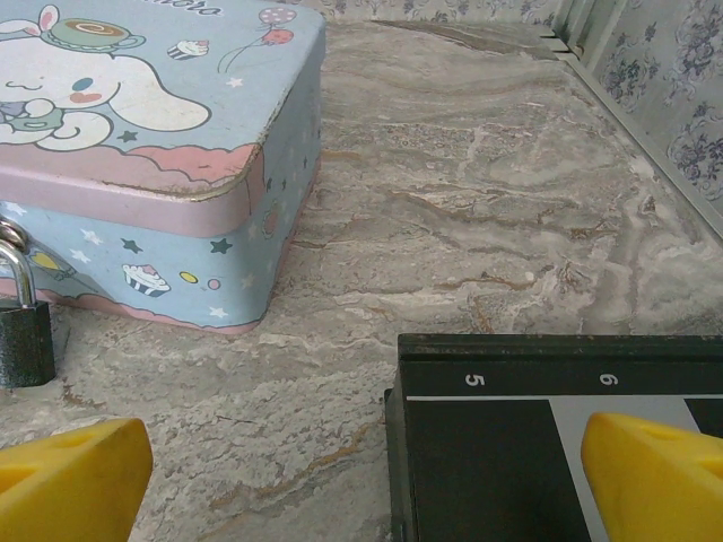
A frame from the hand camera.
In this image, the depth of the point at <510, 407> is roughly 11.9 cm.
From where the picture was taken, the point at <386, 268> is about 20.0 cm away.
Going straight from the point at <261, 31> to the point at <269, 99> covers 5.0 cm.
